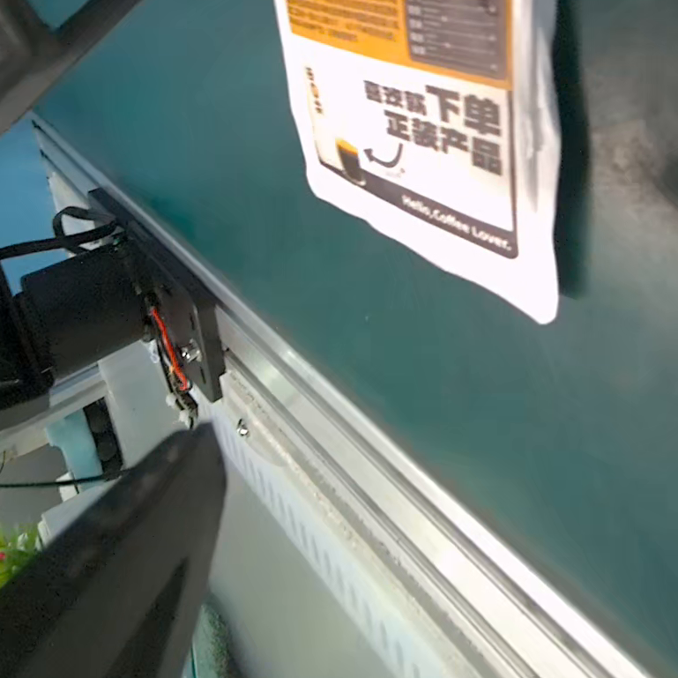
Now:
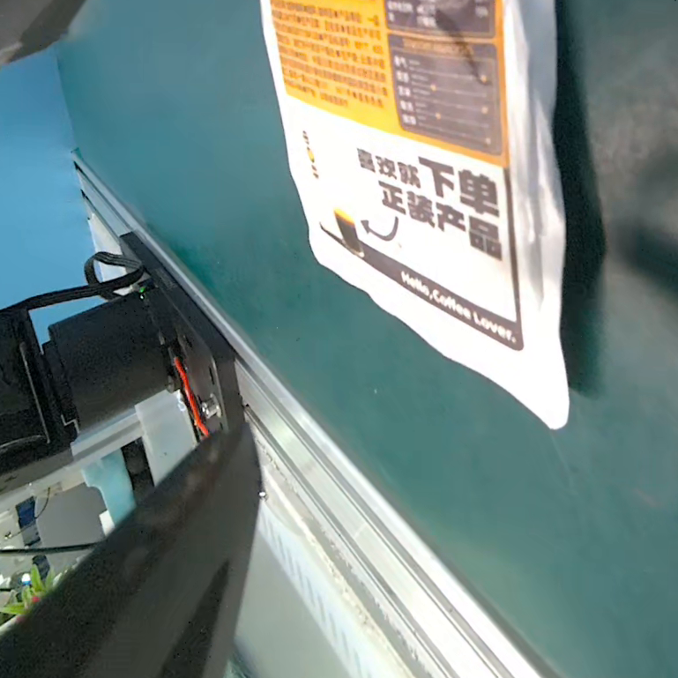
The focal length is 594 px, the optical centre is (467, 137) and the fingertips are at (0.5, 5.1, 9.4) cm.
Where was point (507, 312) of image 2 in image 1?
[504, 223]
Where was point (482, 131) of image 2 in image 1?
[489, 58]
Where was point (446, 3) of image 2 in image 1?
out of view
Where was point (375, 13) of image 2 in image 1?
out of view
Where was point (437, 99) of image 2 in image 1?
[448, 29]
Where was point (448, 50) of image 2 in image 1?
out of view
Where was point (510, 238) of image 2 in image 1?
[511, 155]
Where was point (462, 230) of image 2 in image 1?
[465, 151]
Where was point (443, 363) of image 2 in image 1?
[439, 277]
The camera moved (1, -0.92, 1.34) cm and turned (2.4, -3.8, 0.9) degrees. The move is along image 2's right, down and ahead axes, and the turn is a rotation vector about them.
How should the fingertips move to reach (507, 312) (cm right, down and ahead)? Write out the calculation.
Same point in image 1: (504, 223)
Lens distortion: small, but non-square pixels can throw off triangulation
Depth by eye ~ 12.5 cm
Right of the camera ~ 0.8 cm
Down from the camera ~ 3.4 cm
Offset = (right, down, depth) - fingertips = (0.8, 3.4, 12.5) - (0.5, 5.1, 9.4) = (0.3, -1.7, 3.1) cm
Is that point where the fingertips would close? no
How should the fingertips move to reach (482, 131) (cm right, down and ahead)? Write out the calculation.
Same point in image 1: (489, 58)
Lens distortion: small, but non-square pixels can throw off triangulation
Depth by eye ~ 11.7 cm
Right of the camera = (x - centre x) * depth / focal length = (482 - 467) * 11.7 / 594 = 0.3 cm
Down from the camera = (y - centre y) * depth / focal length = (131 - 137) * 11.7 / 594 = -0.1 cm
Offset = (right, down, depth) - fingertips = (0.3, -0.1, 11.7) - (0.5, 5.1, 9.4) = (-0.2, -5.2, 2.3) cm
Is that point where the fingertips would close? no
